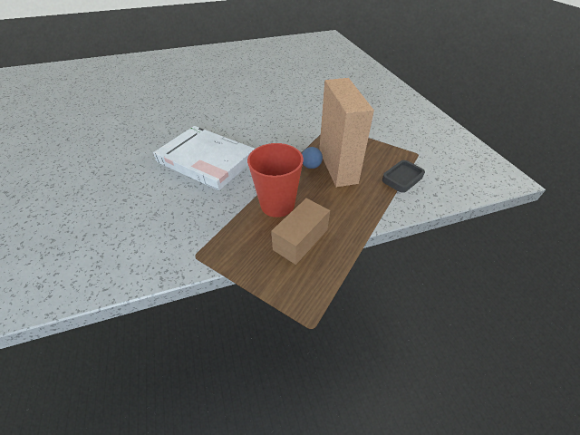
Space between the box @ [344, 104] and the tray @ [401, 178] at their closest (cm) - 4.5 centimeters
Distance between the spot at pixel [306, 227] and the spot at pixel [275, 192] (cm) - 6.9 centimeters
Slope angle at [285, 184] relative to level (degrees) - 82°
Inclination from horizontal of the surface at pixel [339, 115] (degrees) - 90°
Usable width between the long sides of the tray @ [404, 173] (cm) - 4.0 centimeters
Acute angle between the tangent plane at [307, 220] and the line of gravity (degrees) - 90°
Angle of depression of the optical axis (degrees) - 48°
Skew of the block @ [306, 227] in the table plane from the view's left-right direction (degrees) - 52°
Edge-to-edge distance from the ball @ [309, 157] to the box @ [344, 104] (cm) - 0.8 centimeters
